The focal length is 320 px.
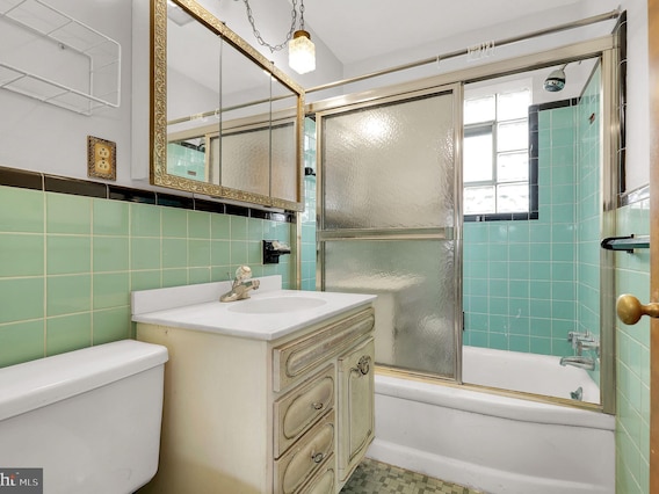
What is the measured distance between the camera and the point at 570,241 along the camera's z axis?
2.19 meters

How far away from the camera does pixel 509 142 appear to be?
2.45m

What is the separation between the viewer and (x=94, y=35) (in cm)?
93

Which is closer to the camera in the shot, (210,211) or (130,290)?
(130,290)

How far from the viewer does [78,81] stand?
2.99ft

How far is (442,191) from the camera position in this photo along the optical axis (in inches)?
64.4

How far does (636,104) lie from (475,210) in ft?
4.63

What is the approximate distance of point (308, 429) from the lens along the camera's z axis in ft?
3.19

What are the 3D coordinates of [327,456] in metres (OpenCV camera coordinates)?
(0.00, 0.72, 1.08)

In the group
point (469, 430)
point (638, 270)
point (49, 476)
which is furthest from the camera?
point (469, 430)

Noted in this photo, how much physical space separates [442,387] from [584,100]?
197 centimetres

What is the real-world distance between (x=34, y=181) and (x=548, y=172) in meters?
2.78

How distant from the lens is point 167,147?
3.50 ft

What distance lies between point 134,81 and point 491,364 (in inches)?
102

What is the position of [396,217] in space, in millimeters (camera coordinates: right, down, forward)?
(374, -165, 1757)

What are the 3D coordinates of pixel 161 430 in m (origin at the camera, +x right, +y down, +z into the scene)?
(-0.51, 0.56, 0.97)

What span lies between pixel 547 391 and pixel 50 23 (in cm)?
289

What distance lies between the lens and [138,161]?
3.40ft

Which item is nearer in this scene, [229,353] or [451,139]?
[229,353]

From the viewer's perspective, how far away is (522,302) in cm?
234

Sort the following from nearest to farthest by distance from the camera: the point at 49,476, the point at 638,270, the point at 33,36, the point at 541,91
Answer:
the point at 49,476 < the point at 33,36 < the point at 638,270 < the point at 541,91

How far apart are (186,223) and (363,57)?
6.99ft

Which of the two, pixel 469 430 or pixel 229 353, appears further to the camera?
pixel 469 430
